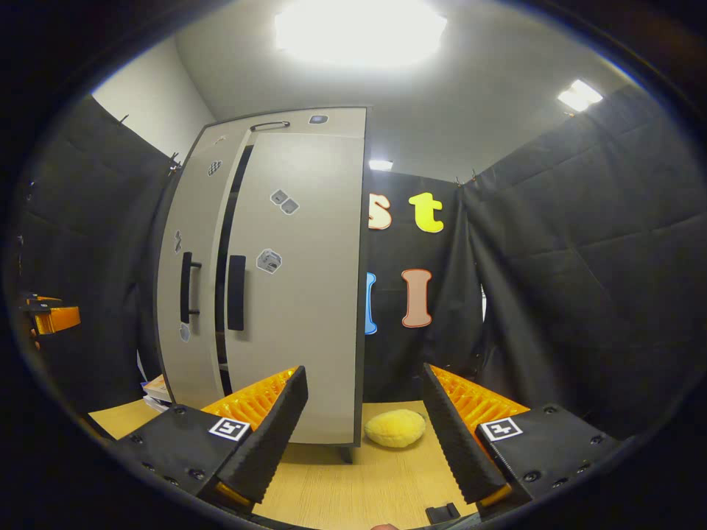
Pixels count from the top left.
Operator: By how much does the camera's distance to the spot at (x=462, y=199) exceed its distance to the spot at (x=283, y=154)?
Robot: 834 millimetres
